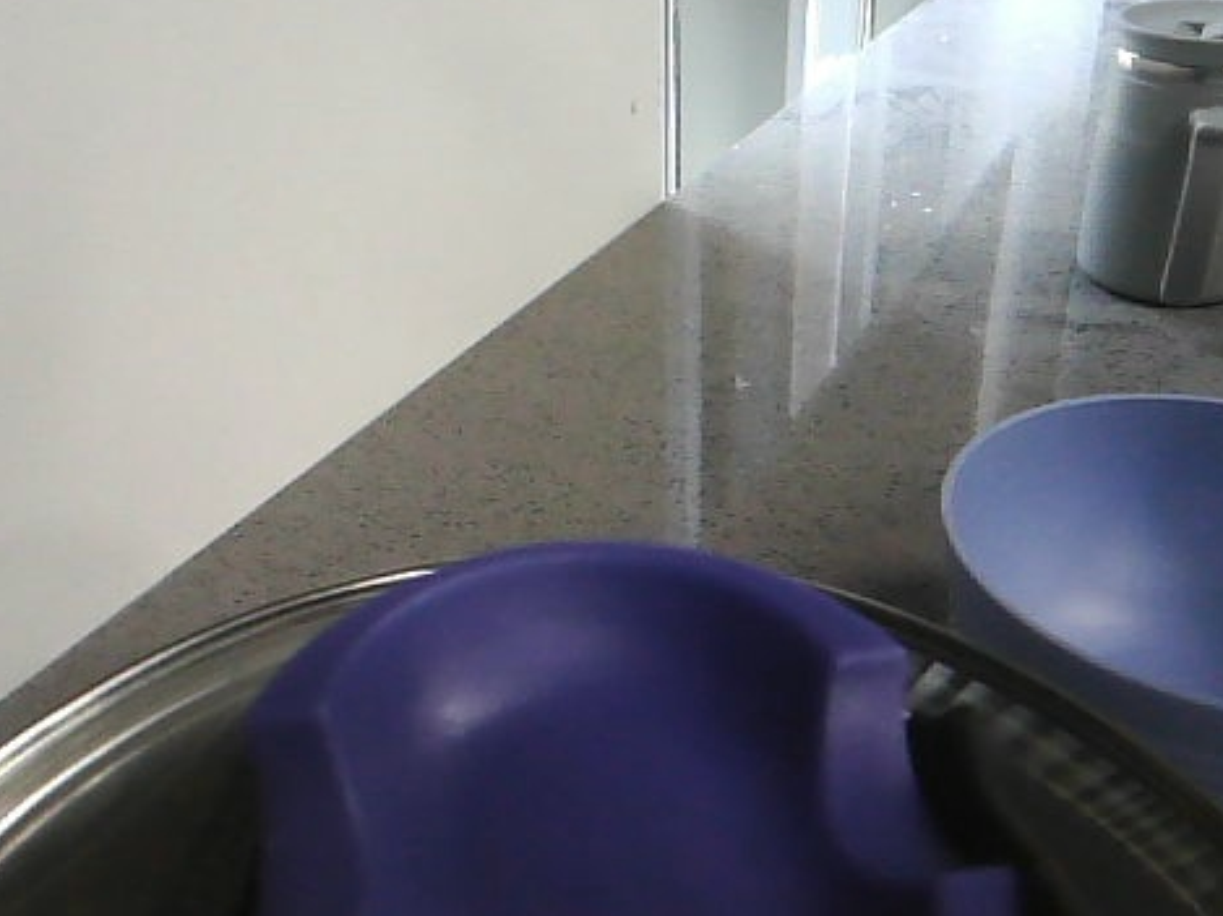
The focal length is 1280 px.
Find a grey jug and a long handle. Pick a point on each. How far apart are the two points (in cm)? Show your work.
Grey jug: at (1211, 76), depth ≈ 56.7 cm
Long handle: at (1216, 129), depth ≈ 55.8 cm
Offset in the image plane ≈ 2.5 cm
Depth offset = 56.7 - 55.8 = 0.9 cm
Straight-line distance = √(offset in the image plane² + depth offset²) = √(2.5² + 0.9²) = 2.7 cm
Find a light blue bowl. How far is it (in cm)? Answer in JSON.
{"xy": [1216, 567], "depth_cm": 42.2}
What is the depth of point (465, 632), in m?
0.117
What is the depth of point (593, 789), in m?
0.111
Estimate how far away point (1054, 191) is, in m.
0.750
